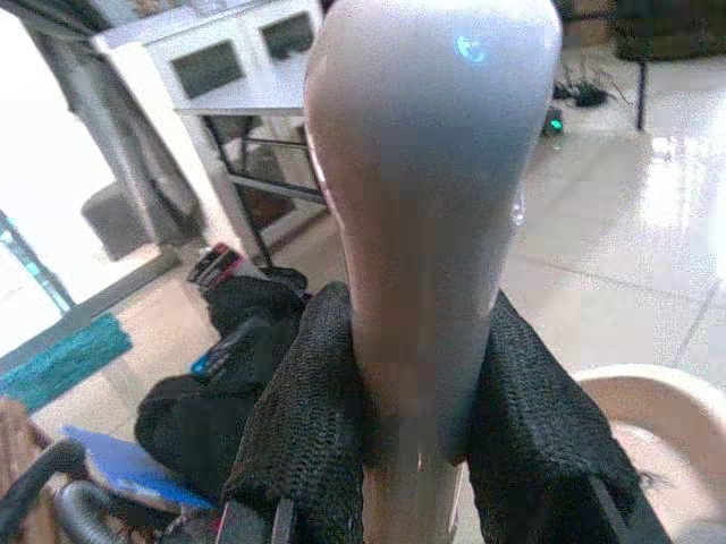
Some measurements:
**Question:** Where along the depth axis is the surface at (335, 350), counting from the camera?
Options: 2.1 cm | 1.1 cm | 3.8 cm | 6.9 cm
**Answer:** 6.9 cm

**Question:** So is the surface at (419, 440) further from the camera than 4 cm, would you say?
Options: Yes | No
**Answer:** Yes

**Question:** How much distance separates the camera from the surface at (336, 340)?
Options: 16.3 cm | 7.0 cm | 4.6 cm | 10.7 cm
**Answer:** 7.0 cm

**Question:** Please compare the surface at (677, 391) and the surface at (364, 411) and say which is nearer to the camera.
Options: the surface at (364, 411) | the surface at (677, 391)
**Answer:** the surface at (364, 411)

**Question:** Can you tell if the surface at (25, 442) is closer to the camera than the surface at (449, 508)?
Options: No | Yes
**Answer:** No

